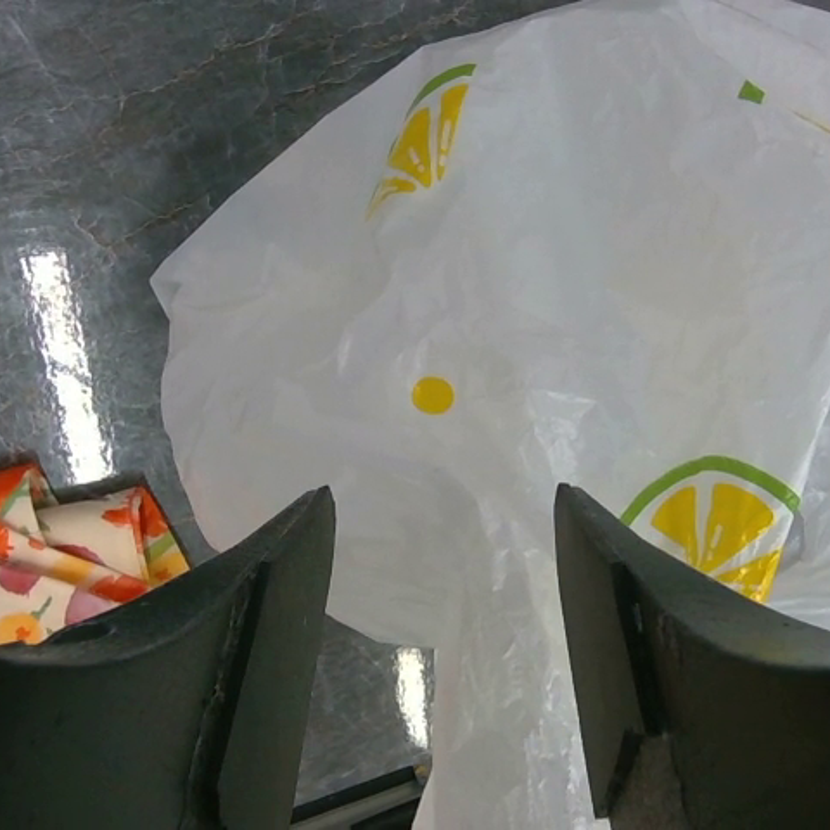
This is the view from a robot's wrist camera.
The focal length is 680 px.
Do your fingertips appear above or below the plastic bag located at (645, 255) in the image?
The fingertips appear below the plastic bag located at (645, 255) in the image.
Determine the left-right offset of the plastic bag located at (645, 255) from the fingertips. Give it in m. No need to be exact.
0.06 m to the right to line up with the plastic bag located at (645, 255).
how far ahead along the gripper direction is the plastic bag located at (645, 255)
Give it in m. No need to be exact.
0.07 m or so.
